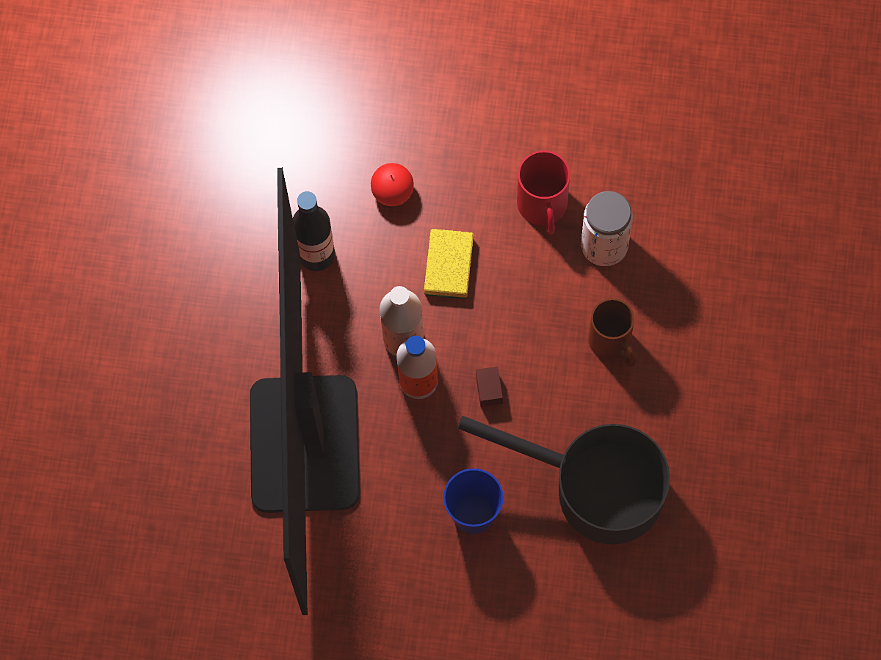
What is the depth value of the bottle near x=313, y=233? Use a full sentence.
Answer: Along the camera's viewing axis, the bottle near x=313, y=233 is 3.76 m out.
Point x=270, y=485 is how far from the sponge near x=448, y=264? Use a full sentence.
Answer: Going straight from the sponge near x=448, y=264 to point x=270, y=485 covers 0.46 m.
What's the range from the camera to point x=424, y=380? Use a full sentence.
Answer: The photo places point x=424, y=380 at a depth of 3.75 m.
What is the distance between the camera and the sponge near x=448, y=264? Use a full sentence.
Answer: From the look of it, the sponge near x=448, y=264 is 3.88 m from the camera.
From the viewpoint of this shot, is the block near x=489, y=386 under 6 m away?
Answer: Yes.
